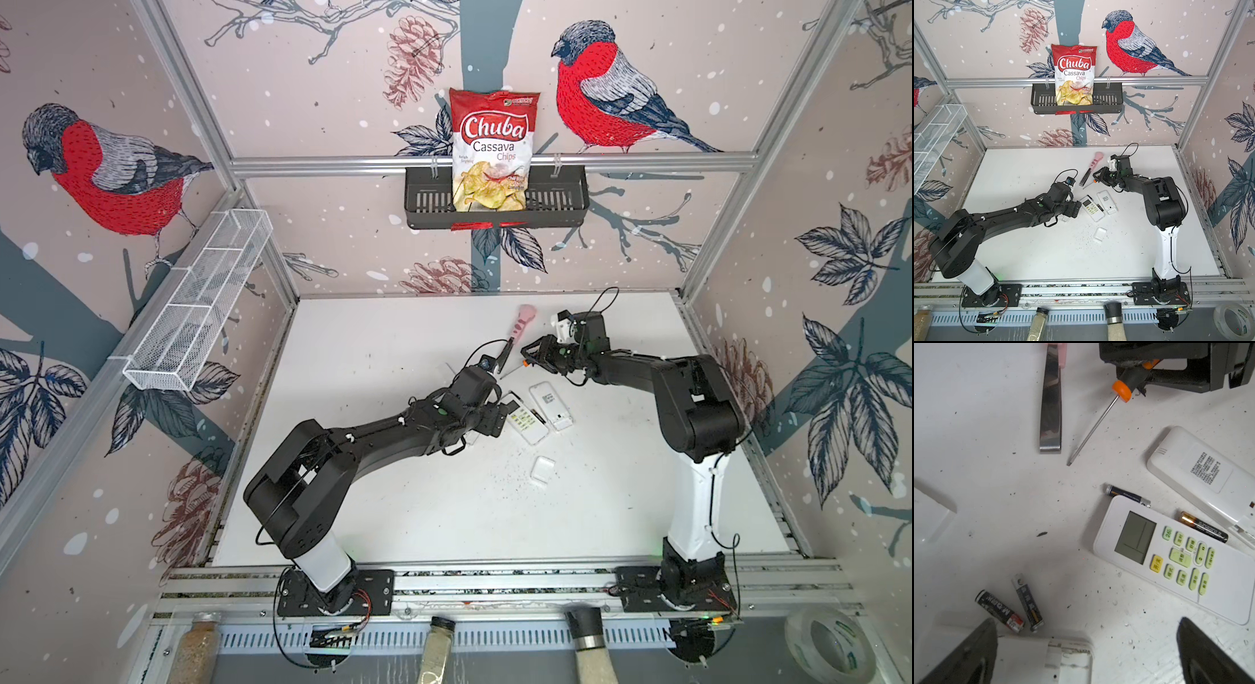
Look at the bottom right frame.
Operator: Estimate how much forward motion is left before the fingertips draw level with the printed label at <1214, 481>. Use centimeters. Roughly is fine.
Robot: Estimated 12 cm.
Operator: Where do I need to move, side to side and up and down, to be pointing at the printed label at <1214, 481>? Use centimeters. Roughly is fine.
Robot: That's 12 cm to the right and 3 cm up.
